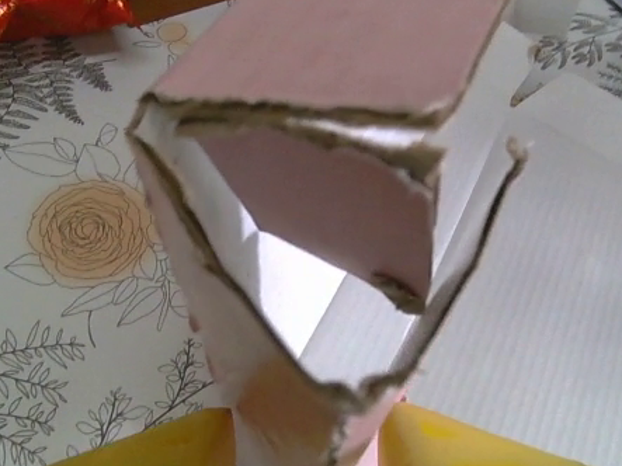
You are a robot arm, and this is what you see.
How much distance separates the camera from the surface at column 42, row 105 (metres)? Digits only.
0.203
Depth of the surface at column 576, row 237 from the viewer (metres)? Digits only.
0.229
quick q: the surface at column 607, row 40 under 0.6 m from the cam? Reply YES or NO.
YES.
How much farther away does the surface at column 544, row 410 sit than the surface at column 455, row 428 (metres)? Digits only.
0.109
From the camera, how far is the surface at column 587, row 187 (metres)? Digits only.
0.243
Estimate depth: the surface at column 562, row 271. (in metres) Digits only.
0.219
